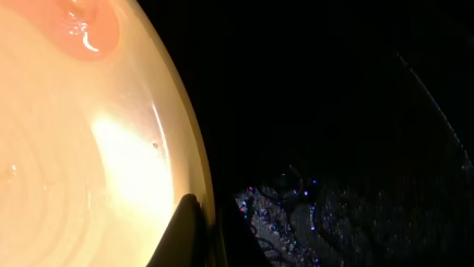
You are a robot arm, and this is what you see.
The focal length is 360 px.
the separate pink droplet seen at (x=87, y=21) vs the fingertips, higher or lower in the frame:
Higher
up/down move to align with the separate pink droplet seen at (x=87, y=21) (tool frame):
Up by 2.0 inches
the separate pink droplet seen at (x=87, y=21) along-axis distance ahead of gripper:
0.6 inches
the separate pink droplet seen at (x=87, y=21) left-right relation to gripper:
Left
